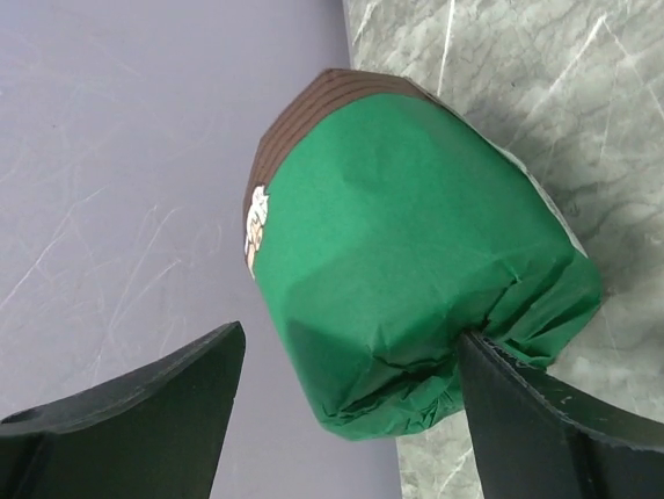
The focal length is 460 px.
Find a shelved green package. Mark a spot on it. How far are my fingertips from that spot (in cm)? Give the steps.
Where the fingertips would meet: at (351, 335), depth ~ 14.9 cm
Shelved green package: at (400, 234), depth ~ 13.6 cm
Forward = object depth - fingertip depth = 13.6 - 14.9 = -1.3 cm
Right of the fingertips ~ 1.5 cm
Down from the fingertips ~ -3.2 cm
Straight-line distance = sqrt(forward**2 + right**2 + down**2) = sqrt((-1.3)**2 + 1.5**2 + (-3.2)**2) = 3.8 cm
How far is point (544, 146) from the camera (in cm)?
19.5
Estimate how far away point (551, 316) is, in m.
0.154
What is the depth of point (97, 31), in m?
0.249
